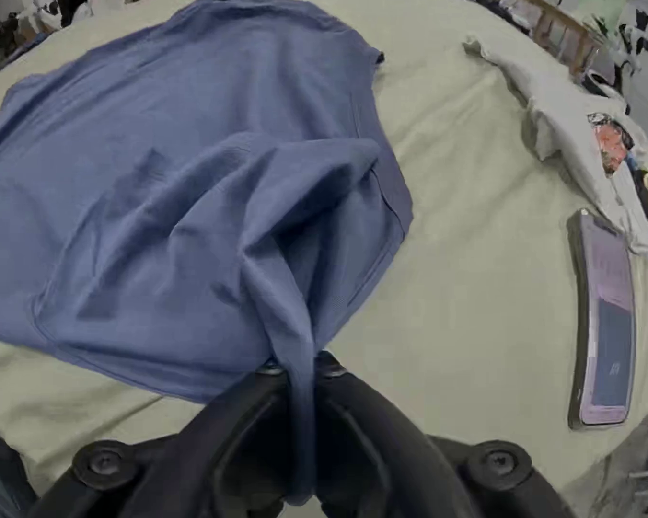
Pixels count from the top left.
Does the camera see the point at (469, 288) from a shorter distance than the point at (405, 42)? Return a boolean.
Answer: true
How far is the point at (496, 28) located from the point at (405, 42)?
Answer: Approximately 42.0 cm.
Roughly how much farther back than the point at (364, 175) is the point at (496, 28)?
Answer: The point at (496, 28) is farther by 23.7 cm.
Check if the point at (483, 278) is closer to camera than the point at (221, 67). Return a boolean.
Answer: true
depth from camera for the point at (305, 47)
Answer: Approximately 23.2 cm.
